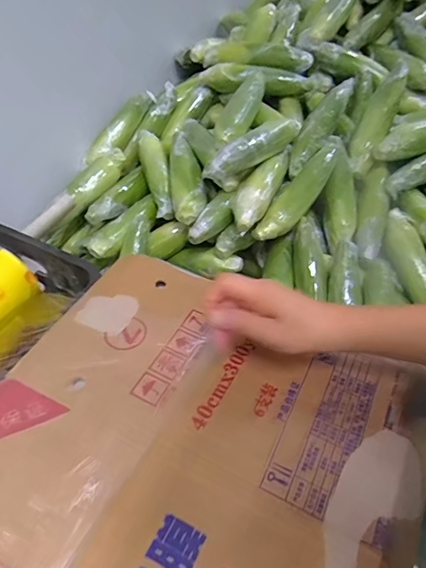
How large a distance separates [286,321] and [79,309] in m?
0.236

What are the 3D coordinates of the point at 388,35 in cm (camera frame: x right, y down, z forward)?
(42.2, -59.9, 105.0)

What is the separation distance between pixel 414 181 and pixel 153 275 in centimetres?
58.3

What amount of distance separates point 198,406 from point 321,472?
12.0 centimetres

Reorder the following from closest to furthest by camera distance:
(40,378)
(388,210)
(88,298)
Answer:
(40,378)
(88,298)
(388,210)

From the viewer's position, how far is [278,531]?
1.093 feet

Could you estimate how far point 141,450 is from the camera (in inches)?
14.56

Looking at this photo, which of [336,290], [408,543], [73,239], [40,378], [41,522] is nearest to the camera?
[41,522]

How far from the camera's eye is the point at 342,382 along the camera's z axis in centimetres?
42.7

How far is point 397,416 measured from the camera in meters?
0.403

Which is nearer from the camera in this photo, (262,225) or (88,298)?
(88,298)

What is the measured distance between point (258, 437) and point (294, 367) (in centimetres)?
8.3

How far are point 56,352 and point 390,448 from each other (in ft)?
1.086

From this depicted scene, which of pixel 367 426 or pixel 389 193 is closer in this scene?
pixel 367 426

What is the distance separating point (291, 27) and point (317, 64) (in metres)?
0.120

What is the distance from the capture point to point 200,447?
0.377 meters

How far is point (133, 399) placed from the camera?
407 mm

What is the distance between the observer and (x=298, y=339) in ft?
1.266

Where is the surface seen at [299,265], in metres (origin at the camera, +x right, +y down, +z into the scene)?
(0.154, -0.033, 0.770)

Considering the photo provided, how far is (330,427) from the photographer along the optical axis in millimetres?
394

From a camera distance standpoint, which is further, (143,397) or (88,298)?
(88,298)

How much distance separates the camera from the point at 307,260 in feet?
2.477

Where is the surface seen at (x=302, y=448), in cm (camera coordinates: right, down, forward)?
(7.8, 14.3, 38.0)
